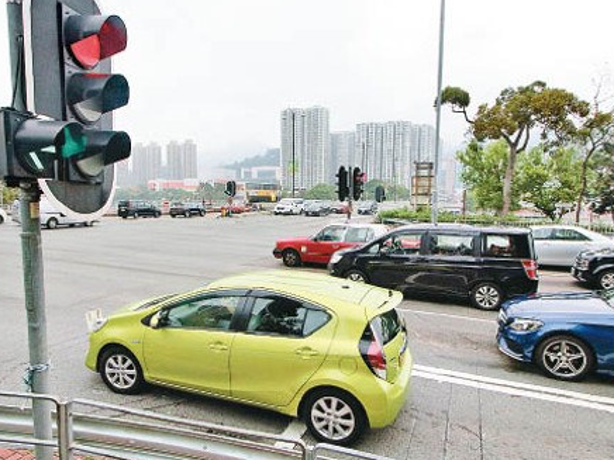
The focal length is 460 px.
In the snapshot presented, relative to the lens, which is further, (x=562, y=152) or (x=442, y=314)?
(x=562, y=152)

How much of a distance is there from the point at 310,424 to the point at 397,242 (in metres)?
6.62

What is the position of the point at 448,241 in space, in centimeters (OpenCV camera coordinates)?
(296, 25, 980)

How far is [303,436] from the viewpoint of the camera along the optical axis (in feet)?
13.9

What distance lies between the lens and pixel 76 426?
3.37m

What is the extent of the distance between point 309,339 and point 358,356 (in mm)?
480

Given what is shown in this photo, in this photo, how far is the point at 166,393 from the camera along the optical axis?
5032mm

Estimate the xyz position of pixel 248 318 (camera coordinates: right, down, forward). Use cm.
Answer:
(-57, 87, 447)

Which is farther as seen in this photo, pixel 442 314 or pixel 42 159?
pixel 442 314

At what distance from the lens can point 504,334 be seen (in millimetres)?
6214

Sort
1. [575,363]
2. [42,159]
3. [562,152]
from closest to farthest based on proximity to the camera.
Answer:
[42,159], [575,363], [562,152]

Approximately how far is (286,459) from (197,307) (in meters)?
2.07

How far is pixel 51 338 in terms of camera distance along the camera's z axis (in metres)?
6.90

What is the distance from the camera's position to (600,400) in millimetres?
5204

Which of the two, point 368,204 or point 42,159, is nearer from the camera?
point 42,159

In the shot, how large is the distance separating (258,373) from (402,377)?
135 cm

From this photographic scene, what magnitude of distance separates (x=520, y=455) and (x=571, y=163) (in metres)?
31.6

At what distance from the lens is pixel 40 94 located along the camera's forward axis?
212cm

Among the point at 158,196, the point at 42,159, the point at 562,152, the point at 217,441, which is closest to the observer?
the point at 42,159

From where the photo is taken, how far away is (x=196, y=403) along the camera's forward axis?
4.81 m

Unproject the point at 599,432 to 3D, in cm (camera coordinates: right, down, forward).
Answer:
(282, 196, 448)

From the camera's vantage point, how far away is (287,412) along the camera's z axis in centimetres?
424

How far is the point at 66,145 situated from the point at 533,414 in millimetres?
4974
